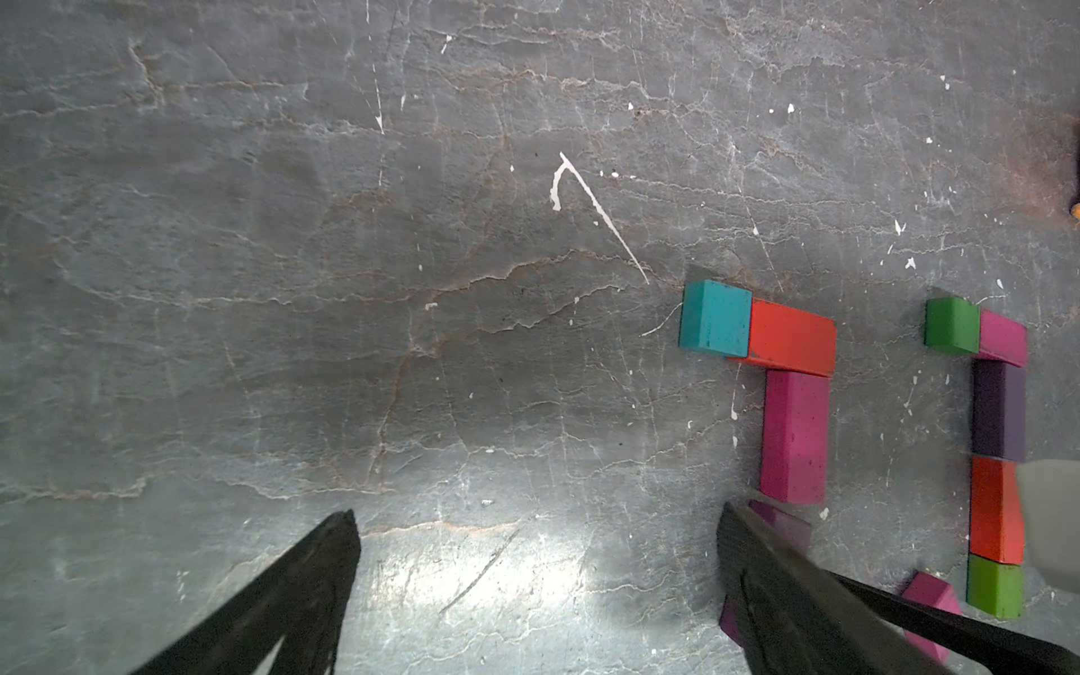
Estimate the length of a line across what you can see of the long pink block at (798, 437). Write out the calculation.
Real size ≈ 3.2 cm
Endpoints: (762, 435), (827, 439)
Size in the image = sqrt((827 - 762)^2 + (439 - 435)^2) = 65 px
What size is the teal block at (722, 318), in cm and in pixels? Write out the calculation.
Real size ≈ 3.3 cm
Endpoints: (681, 314), (750, 321)
Size in the image = sqrt((750 - 681)^2 + (321 - 314)^2) = 69 px
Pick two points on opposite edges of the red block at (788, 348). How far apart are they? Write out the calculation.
Real size ≈ 3.1 cm
Endpoints: (782, 370), (799, 310)
Size in the image = sqrt((799 - 782)^2 + (370 - 310)^2) = 62 px
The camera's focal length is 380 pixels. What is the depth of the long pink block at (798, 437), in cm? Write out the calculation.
Distance from the camera = focal length * real size / size in the image = 380 * 3.2 / 65 = 18.7 cm
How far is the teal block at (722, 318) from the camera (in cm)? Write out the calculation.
Distance from the camera = focal length * real size / size in the image = 380 * 3.3 / 69 = 18.2 cm
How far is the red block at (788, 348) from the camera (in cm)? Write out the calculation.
Distance from the camera = focal length * real size / size in the image = 380 * 3.1 / 62 = 19.0 cm
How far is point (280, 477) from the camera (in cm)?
13.0
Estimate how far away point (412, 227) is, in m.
0.148
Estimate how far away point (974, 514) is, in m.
0.257
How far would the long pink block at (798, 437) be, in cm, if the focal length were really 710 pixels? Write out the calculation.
Distance from the camera = focal length * real size / size in the image = 710 * 3.2 / 65 = 35.0 cm
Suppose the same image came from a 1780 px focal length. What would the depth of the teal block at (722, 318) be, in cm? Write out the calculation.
Distance from the camera = focal length * real size / size in the image = 1780 * 3.3 / 69 = 85.1 cm
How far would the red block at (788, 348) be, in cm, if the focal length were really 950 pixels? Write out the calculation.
Distance from the camera = focal length * real size / size in the image = 950 * 3.1 / 62 = 47.5 cm
